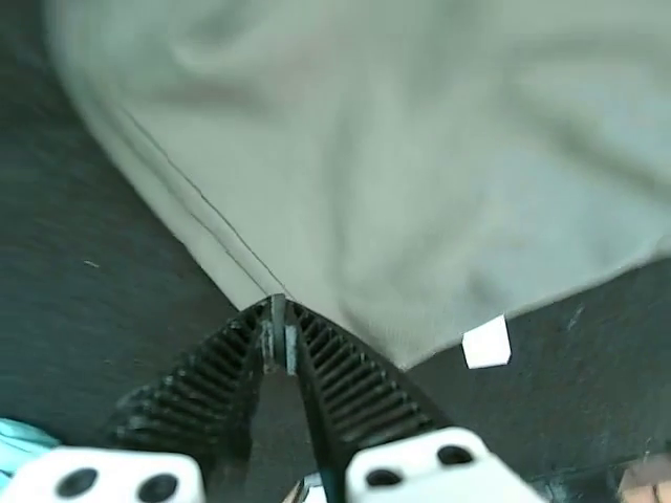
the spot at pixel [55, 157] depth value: 0.156m
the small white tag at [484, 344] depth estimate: 0.197m
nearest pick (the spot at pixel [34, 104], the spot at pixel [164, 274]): the spot at pixel [34, 104]
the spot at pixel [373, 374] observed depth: 0.100m
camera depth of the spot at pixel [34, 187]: 0.161m
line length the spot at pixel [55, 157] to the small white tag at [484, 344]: 0.174m
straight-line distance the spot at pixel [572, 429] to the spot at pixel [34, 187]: 0.243m
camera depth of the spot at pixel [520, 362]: 0.202m
